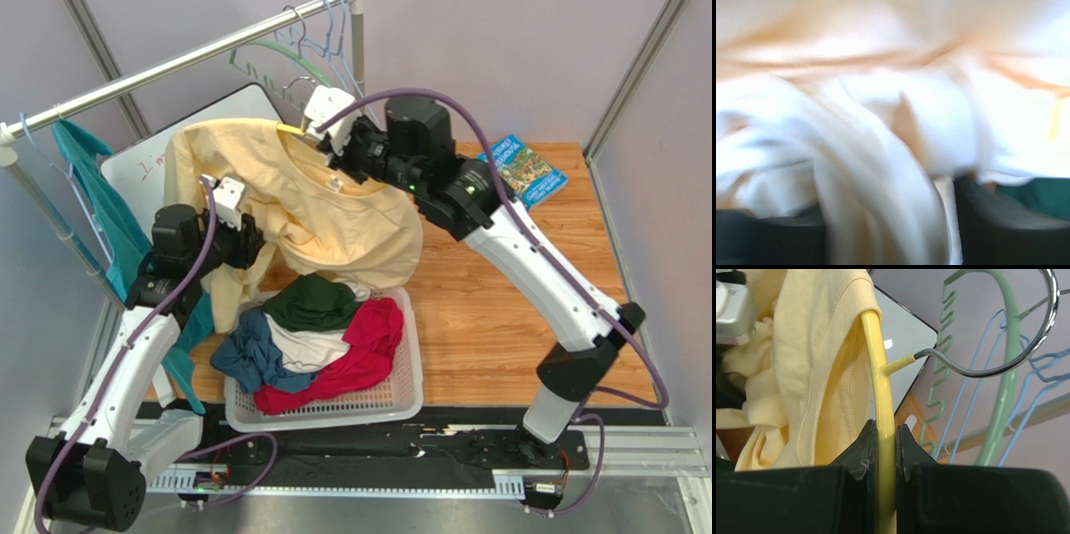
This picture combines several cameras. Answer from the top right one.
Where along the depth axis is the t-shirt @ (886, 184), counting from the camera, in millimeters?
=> That's 101 millimeters.
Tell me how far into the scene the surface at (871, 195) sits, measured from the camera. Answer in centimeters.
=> Around 10.2 centimeters.
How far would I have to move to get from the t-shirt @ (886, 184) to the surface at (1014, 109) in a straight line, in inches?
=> Somewhere around 3.0 inches.
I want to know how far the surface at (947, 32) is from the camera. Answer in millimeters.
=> I'd say 130 millimeters.
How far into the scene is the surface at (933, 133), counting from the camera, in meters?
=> Estimated at 0.118 meters.
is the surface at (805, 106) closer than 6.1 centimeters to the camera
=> No.
